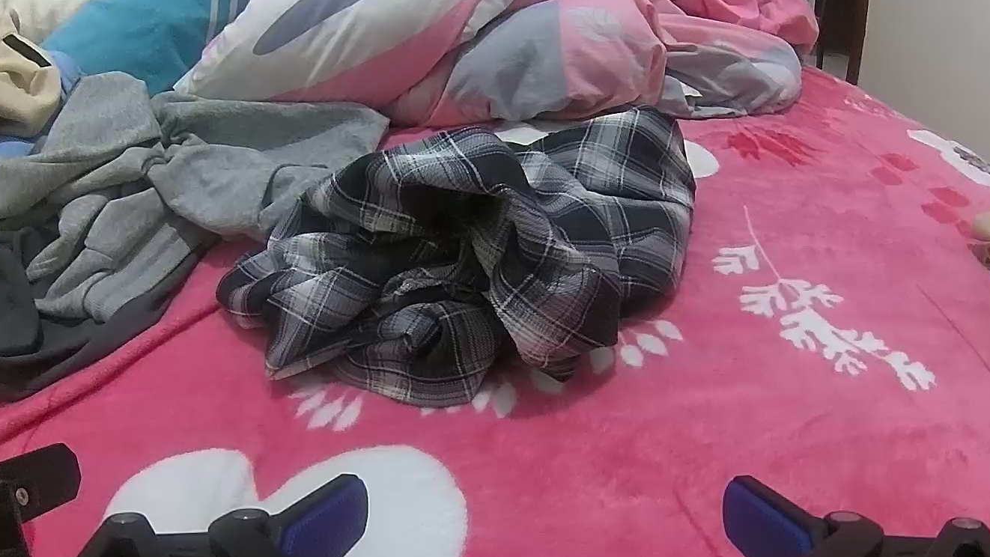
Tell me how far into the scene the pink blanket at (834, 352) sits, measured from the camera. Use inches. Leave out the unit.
11.2
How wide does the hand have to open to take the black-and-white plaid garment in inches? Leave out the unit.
4.4
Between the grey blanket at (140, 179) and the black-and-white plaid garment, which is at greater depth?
grey blanket
